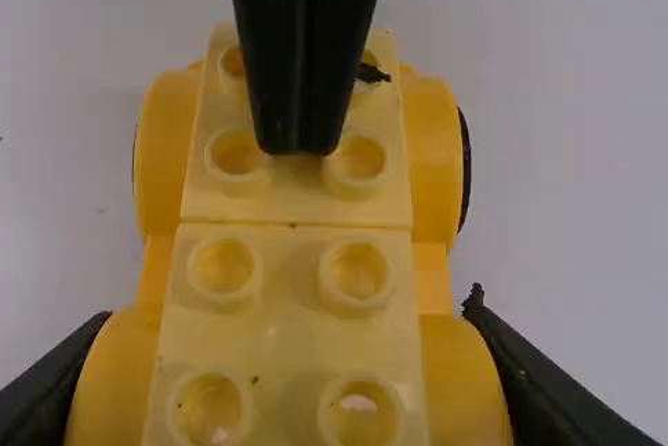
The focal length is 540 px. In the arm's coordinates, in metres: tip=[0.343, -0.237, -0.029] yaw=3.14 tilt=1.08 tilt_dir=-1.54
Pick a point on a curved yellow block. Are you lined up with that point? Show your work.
Curved yellow block: at (471, 431)
Spot straight below the gripper: (290, 338)
Offset right in the picture ≈ 0.021 m
Offset up in the picture ≈ -0.019 m
Picture right, in the arm's axes = (cos(yaw), sin(yaw)) = (cos(3.14), sin(3.14)) = (-1.000, 0.002)
Picture up, in the arm's axes = (-sin(yaw), cos(yaw)) = (-0.002, -1.000)
Move = offset right · picture right + offset up · picture up = 0.021 · (-1.000, 0.002) + (-0.019) · (-0.002, -1.000) = (-0.021, 0.019) m
Goal = tip + move = (0.343, -0.237) + (-0.021, 0.019) = (0.322, -0.218) m
Distance to move = √((-0.021)² + 0.019²) = 0.028 m
Lined up (within 0.02 m)? 0.028 ≥ 0.02, so no
